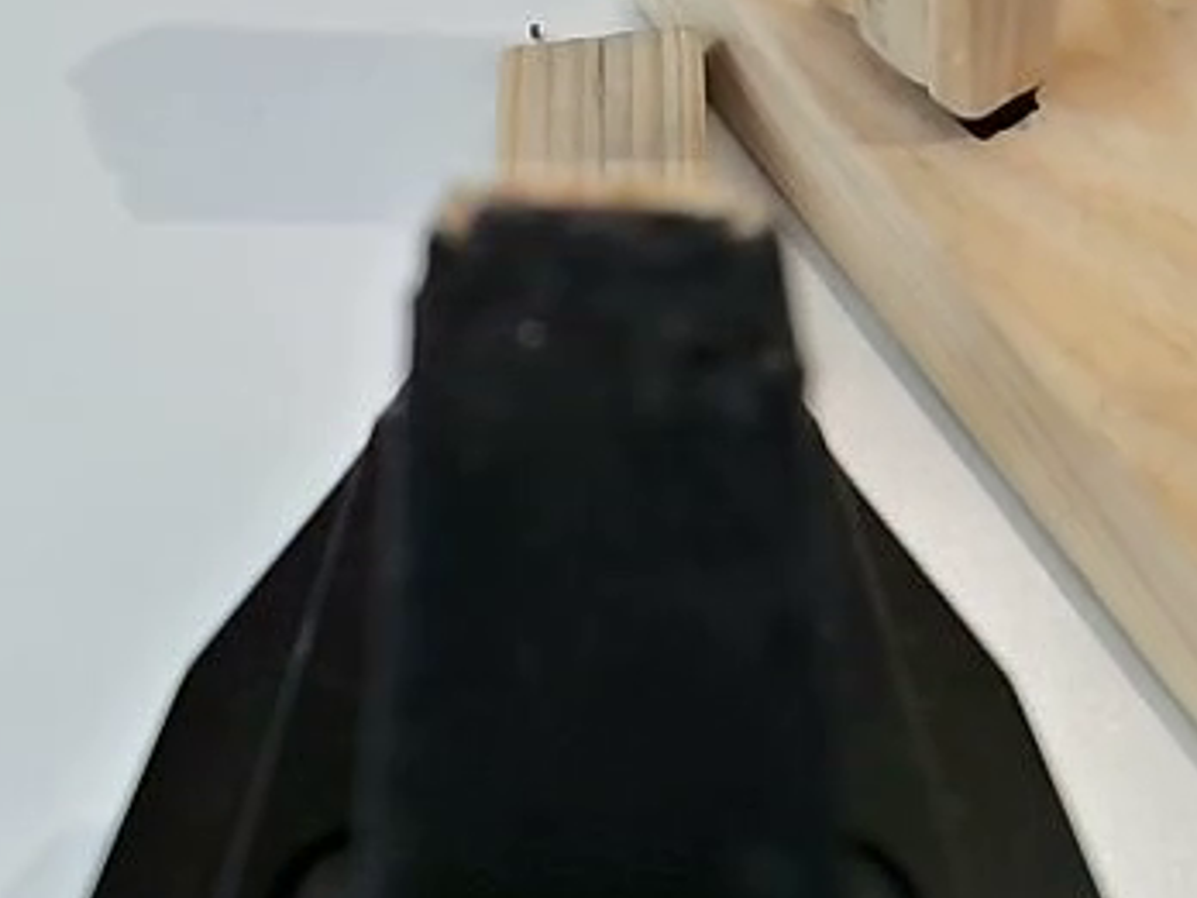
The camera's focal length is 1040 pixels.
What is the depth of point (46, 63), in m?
0.20
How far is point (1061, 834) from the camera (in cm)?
6.0
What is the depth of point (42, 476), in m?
0.17
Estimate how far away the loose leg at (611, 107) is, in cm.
16.8
